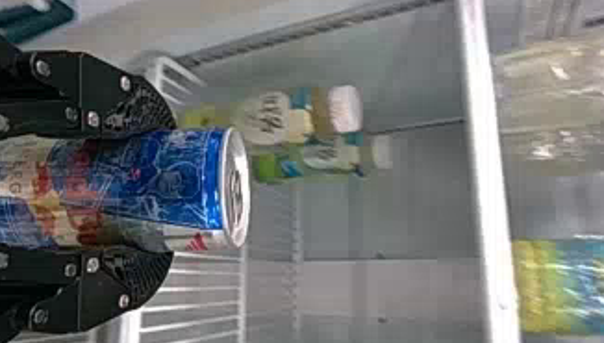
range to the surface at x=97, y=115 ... 0.137 metres.
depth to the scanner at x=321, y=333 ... Not in this picture.
